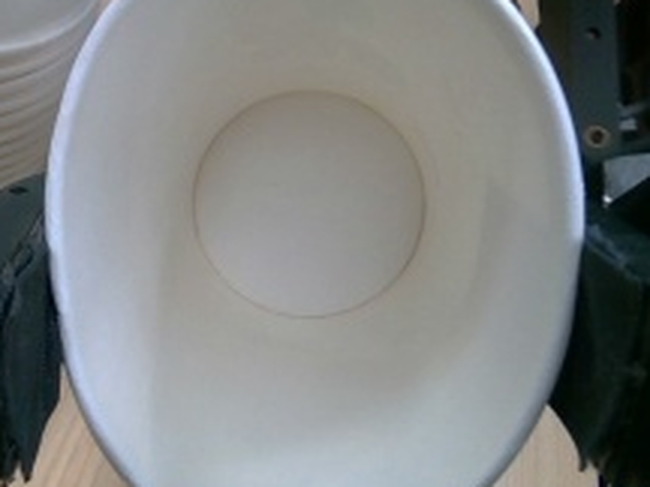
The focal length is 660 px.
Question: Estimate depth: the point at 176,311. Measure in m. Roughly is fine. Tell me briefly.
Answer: Estimated at 0.11 metres.

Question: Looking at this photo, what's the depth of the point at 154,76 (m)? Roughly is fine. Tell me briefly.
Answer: 0.09 metres from the camera.

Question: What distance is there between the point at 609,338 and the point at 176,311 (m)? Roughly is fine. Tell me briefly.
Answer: Around 0.06 metres.

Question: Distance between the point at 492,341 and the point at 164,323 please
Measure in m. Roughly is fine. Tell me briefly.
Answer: Roughly 0.05 metres.

